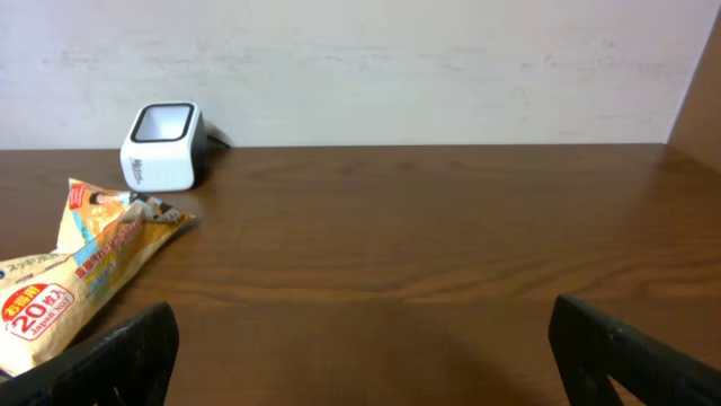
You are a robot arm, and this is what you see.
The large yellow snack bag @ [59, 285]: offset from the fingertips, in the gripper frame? Left: 21.9 cm, down: 9.5 cm, forward: 14.2 cm
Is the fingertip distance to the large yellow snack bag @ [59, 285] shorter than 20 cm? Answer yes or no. No
